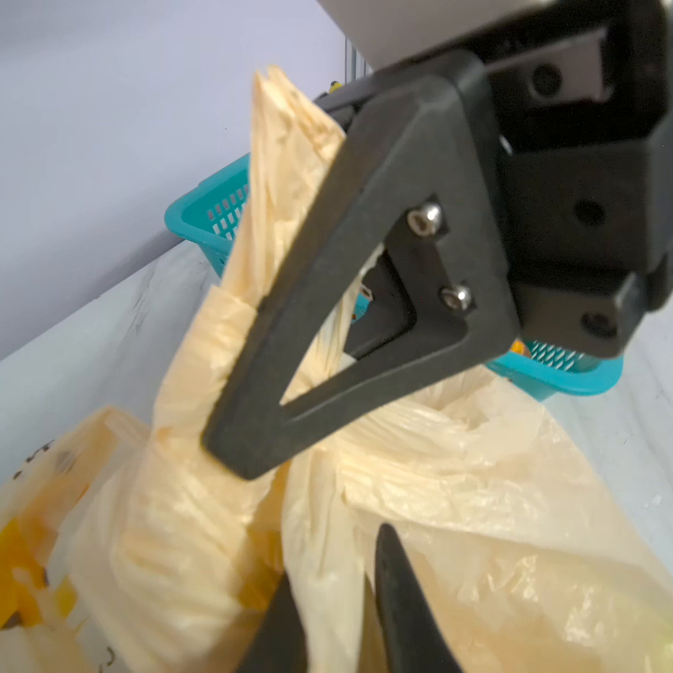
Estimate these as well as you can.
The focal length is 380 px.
**Work out how far left or right the teal basket at (x=214, y=206) is from the claw.
Options: right: 124 mm | left: 124 mm**
left: 124 mm

**Looking down the gripper's axis, how far ahead of the tips is the teal basket at (x=214, y=206)?
Options: 302 mm | 535 mm**
302 mm

**For alignment with the teal basket at (x=214, y=206), how much vertical motion in the tool frame does the gripper need?
Options: down: 27 mm | up: 27 mm**
up: 27 mm

